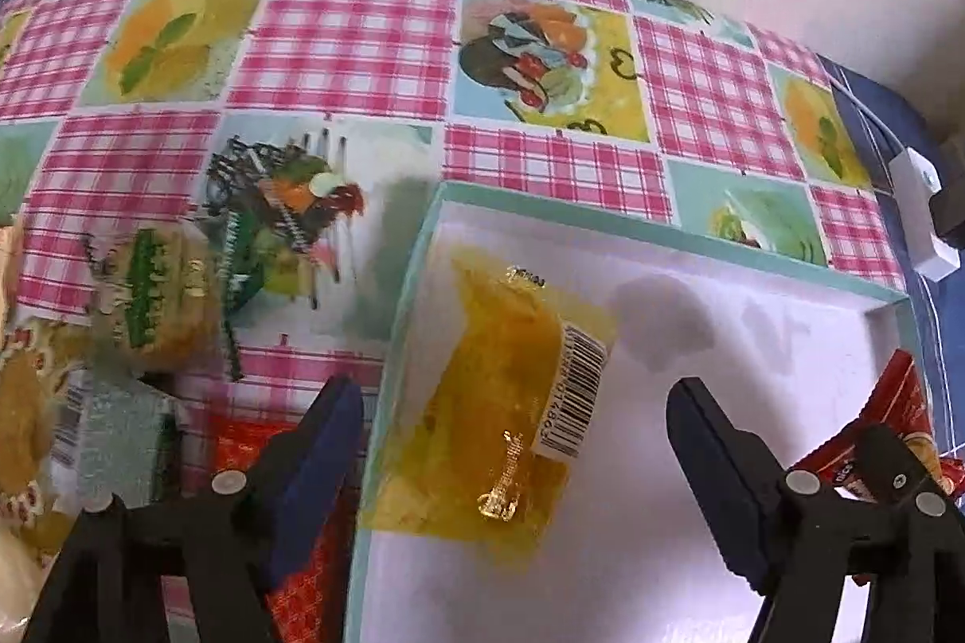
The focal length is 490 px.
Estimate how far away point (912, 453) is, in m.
0.12
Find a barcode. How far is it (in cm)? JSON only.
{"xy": [577, 379], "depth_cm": 15.6}
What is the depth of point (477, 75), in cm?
26.7
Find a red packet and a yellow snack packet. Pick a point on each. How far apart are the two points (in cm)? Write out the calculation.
Red packet: pixel (307, 609), depth ≈ 13.2 cm
Yellow snack packet: pixel (489, 454), depth ≈ 14.1 cm
Difference in the image plane ≈ 9.5 cm
Depth difference = 14.1 - 13.2 = 0.9 cm
Total distance = sqrt(difference in the image plane^2 + depth difference^2) = sqrt(9.5^2 + 0.9^2) = 9.5 cm
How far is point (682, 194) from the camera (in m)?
0.27
